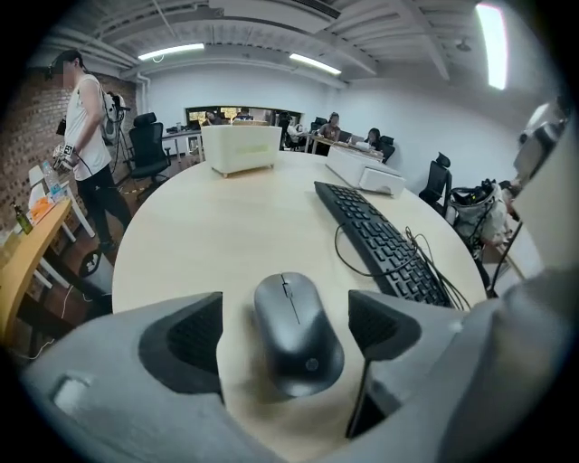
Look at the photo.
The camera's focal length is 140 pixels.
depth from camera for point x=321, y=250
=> 18.4 centimeters
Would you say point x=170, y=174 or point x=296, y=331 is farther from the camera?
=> Point x=170, y=174
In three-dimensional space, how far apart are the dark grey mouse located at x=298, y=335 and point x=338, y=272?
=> 9.4 centimeters
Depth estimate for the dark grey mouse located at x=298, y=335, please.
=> 8.7 centimeters
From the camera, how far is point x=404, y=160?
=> 209.3 centimeters
